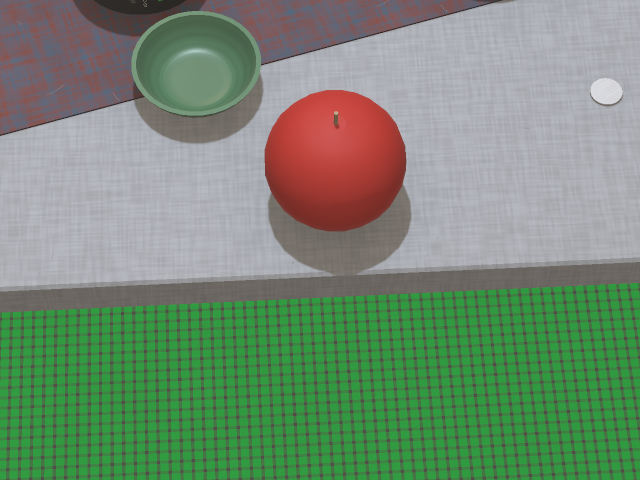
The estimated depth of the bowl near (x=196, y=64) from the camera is 1.32 metres.
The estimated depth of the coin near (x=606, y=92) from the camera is 1.31 metres.
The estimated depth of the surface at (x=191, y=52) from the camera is 1.32 metres.
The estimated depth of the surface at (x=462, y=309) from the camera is 2.09 metres.
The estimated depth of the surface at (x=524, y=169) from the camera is 1.28 metres.
